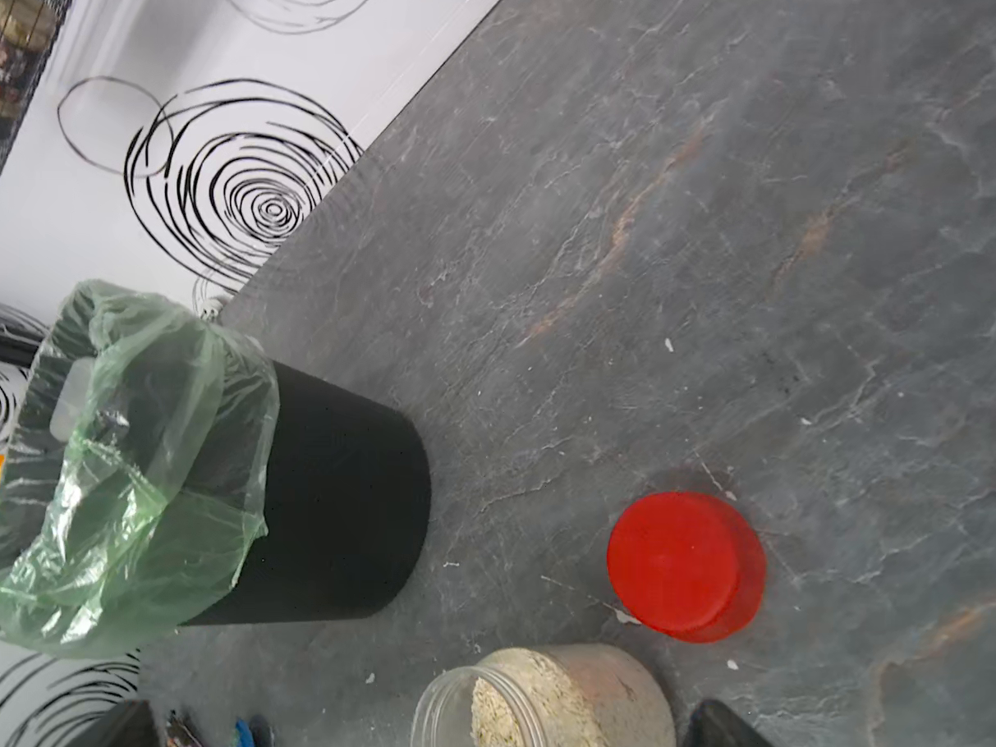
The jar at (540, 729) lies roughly 6 inches from the fingertips.
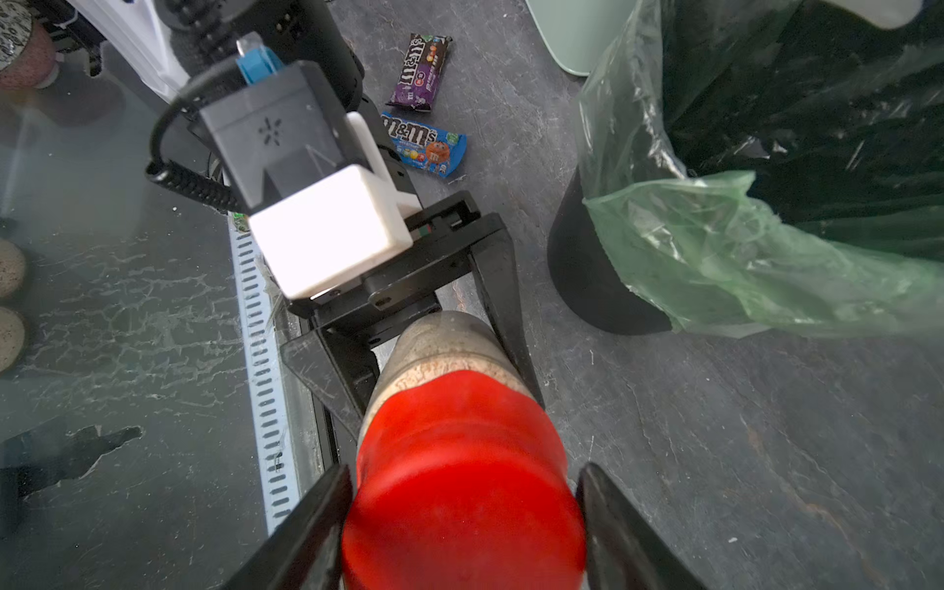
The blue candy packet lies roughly 15 inches from the fingertips.
